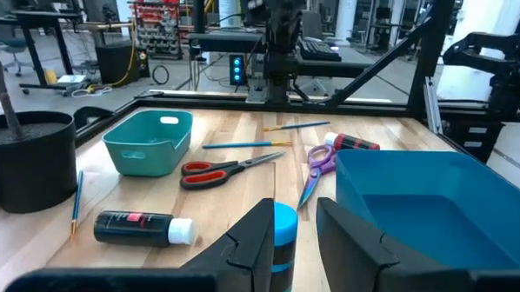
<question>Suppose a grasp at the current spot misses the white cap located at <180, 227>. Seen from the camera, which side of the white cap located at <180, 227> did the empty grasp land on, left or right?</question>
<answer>right</answer>
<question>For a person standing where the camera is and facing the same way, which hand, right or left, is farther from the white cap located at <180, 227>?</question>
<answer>right</answer>
